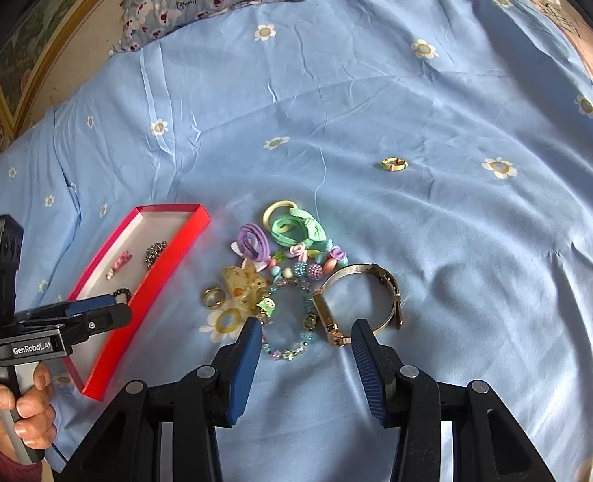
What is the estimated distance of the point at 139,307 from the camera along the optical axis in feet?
0.761

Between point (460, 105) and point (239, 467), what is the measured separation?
514 millimetres

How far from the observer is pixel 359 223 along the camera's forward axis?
0.205 m

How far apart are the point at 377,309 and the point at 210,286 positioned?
15.9 cm

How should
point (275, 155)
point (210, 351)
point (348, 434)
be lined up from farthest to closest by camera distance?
point (275, 155) → point (210, 351) → point (348, 434)

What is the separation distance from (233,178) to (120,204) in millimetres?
449

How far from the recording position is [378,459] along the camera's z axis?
87 millimetres

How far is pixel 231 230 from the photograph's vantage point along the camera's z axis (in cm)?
28.3

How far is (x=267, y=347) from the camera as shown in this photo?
166mm

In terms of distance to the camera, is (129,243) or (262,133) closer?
(129,243)

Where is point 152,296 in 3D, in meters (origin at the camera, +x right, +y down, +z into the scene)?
(-0.166, 0.061, 0.248)

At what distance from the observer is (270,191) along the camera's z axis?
28.3 centimetres

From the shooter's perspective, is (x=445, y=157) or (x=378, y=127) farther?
(x=378, y=127)

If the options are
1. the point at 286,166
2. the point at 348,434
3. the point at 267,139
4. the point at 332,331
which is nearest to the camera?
the point at 348,434

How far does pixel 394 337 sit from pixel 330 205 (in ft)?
0.433

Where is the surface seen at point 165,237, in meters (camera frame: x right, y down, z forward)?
(-0.197, -0.008, 0.339)

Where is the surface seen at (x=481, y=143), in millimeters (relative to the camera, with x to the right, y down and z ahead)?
(246, -138, 251)

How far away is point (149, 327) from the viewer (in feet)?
0.716

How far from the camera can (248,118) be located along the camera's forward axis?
45.9 cm

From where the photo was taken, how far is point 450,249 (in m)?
0.160

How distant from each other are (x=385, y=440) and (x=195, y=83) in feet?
2.176

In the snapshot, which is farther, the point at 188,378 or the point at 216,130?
the point at 216,130

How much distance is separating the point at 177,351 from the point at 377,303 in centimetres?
17.2
